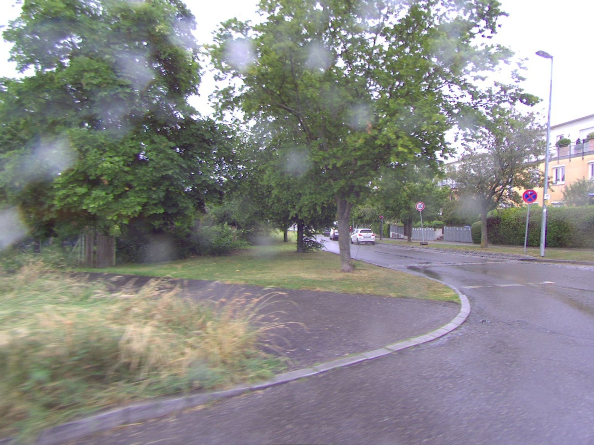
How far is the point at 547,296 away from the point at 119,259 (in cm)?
1447

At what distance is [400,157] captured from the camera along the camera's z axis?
25.0 feet

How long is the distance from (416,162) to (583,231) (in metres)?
16.0

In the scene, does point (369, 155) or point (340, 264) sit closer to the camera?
point (369, 155)

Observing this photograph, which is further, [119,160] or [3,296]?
[119,160]

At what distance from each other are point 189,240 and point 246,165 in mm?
5140

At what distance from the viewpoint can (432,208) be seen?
27.1 m

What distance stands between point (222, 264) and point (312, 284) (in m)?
5.94

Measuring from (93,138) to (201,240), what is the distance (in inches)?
336

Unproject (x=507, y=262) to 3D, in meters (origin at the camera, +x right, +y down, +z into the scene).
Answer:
(7.88, 1.45, 13.54)

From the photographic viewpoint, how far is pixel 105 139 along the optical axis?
12391 mm

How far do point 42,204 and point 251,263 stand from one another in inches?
282

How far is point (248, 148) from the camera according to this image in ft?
56.5

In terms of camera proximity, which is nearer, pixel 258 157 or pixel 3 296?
pixel 3 296

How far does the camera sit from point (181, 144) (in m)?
15.4

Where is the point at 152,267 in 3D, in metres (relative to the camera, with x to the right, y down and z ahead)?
(-4.93, 1.47, 12.55)

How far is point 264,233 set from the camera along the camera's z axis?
30901 millimetres

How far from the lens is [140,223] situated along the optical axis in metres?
14.0

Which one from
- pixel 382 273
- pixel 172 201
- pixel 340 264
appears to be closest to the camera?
pixel 382 273

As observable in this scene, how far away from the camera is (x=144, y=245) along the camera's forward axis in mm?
15350

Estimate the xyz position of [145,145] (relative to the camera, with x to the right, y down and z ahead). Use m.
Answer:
(-5.33, -2.62, 12.96)

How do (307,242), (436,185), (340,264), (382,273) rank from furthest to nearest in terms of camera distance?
(436,185)
(307,242)
(340,264)
(382,273)

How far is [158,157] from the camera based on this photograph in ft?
42.1
